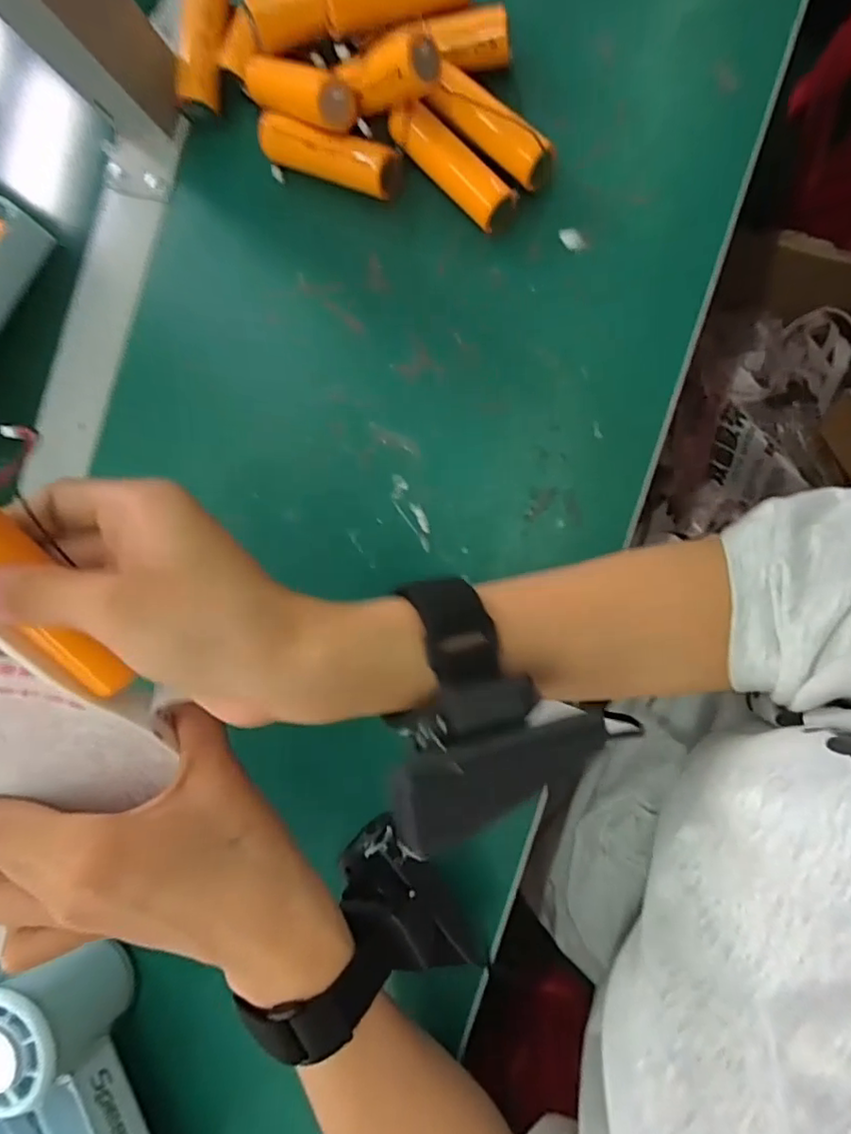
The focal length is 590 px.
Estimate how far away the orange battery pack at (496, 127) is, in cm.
29.4
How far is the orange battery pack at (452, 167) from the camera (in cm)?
29.7
